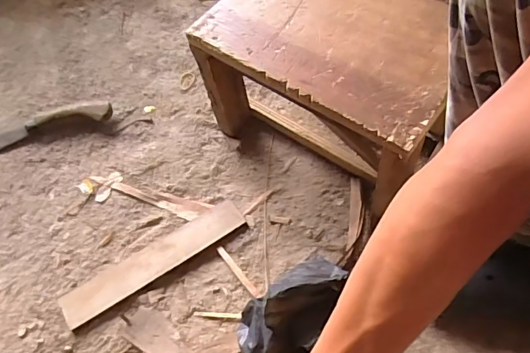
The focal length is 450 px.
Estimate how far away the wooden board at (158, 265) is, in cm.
64.0
